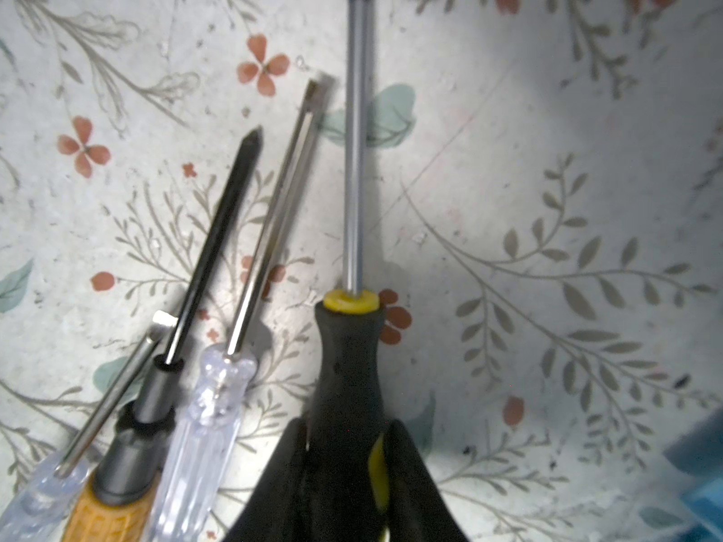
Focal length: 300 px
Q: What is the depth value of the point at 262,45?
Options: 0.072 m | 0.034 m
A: 0.072 m
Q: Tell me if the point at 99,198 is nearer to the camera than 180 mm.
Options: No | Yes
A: Yes
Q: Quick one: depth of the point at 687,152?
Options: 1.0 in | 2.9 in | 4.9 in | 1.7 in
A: 2.9 in
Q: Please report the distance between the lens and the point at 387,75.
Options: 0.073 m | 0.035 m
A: 0.073 m
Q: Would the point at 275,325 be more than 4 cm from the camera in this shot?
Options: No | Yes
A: Yes
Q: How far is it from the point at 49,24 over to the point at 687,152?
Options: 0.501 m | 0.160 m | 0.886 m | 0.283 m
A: 0.160 m
